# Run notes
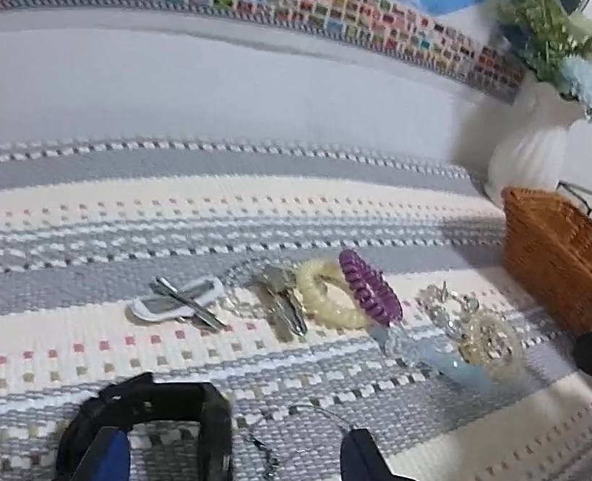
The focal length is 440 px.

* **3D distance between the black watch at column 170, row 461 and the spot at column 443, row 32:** 19 inches.
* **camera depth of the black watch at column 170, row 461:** 6 inches.
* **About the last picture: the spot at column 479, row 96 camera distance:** 21 inches.
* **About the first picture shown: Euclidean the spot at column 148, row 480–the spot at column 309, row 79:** 15 inches.
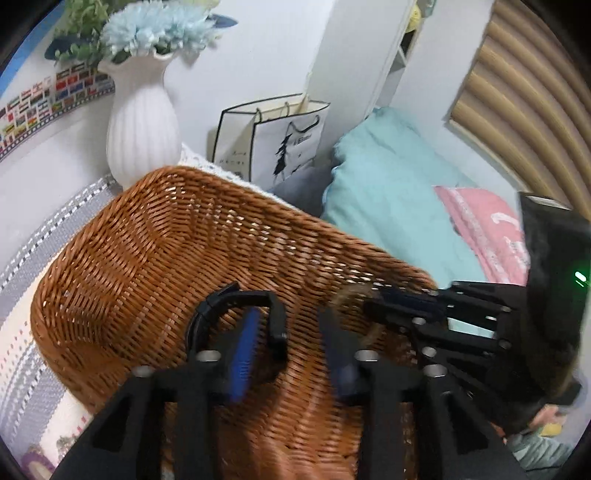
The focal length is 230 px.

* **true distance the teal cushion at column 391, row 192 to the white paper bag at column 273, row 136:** 9 inches.
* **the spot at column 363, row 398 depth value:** 2 inches.
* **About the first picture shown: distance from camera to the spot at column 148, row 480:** 6 inches.
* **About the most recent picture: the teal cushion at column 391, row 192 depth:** 13 inches.
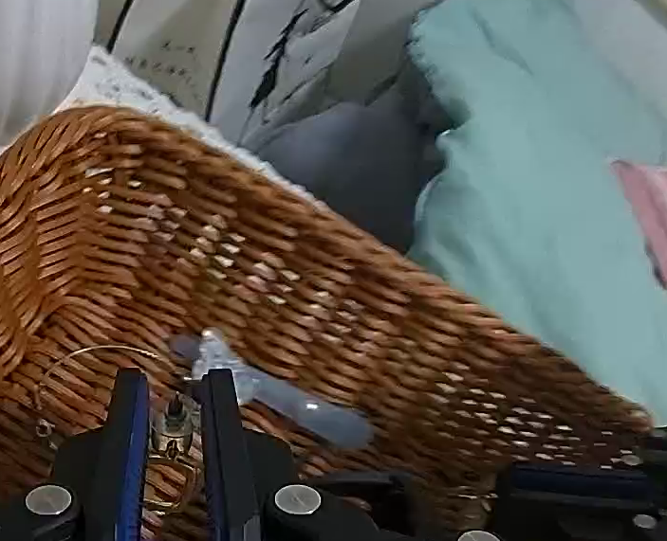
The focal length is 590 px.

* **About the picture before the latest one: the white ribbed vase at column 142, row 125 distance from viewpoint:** 6 inches.
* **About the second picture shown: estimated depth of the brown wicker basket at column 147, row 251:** 7 inches.
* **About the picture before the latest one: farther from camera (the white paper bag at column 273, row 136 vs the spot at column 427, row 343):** The white paper bag at column 273, row 136.
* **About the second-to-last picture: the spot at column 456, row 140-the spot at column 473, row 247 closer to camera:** The spot at column 473, row 247.
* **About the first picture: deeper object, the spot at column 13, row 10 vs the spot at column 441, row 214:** The spot at column 441, row 214.
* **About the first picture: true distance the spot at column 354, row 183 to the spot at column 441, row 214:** 4 inches.
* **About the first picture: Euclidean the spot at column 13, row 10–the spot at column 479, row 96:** 21 inches.
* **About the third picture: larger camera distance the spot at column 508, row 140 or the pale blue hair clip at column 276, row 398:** The spot at column 508, row 140.
